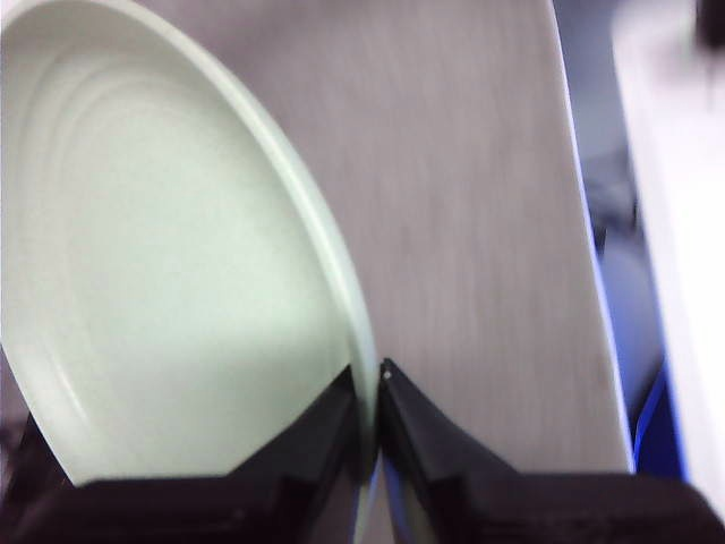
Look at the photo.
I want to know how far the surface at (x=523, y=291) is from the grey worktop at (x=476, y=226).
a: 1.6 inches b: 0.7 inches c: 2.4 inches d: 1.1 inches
c: 2.4 inches

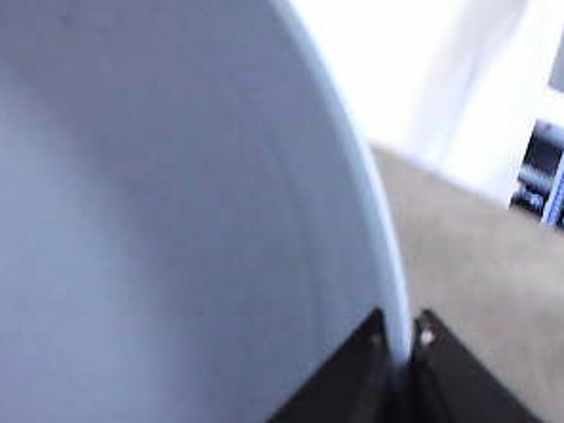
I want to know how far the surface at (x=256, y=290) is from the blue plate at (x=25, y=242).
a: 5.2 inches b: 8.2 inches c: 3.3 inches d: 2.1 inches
d: 2.1 inches

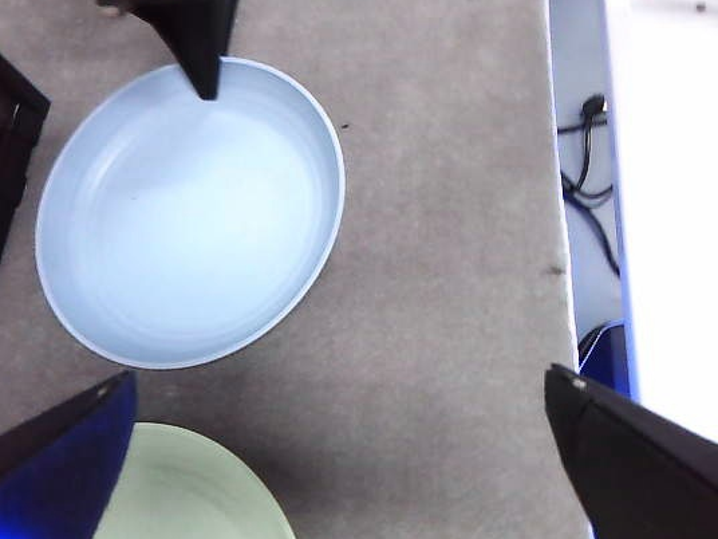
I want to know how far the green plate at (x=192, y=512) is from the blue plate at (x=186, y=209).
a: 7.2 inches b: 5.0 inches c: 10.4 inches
a: 7.2 inches

